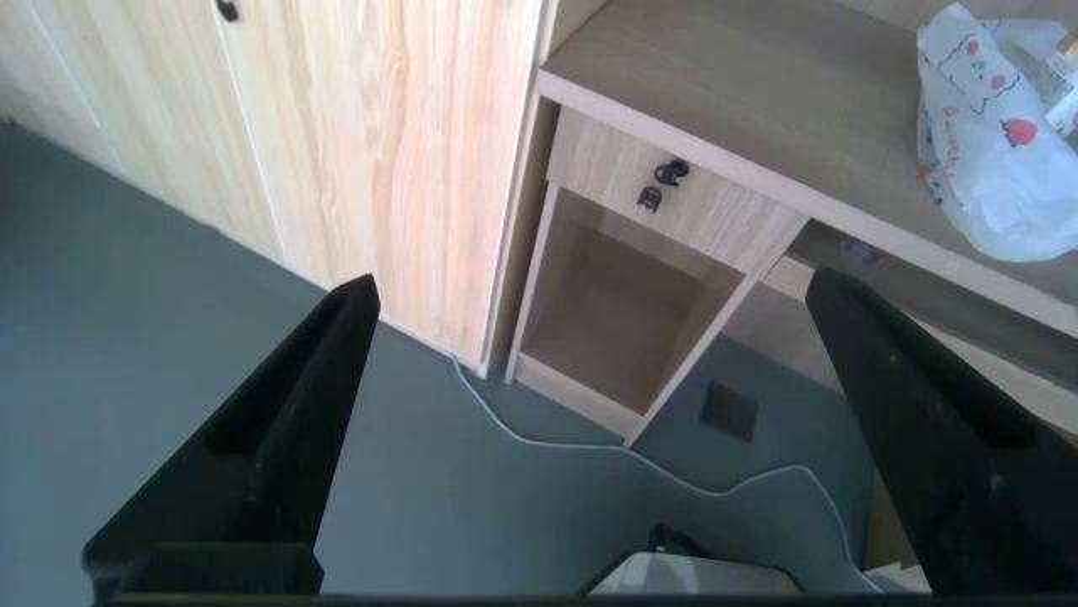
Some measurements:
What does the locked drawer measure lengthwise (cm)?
28.7 cm.
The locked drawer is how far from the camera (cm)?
62.0 cm.
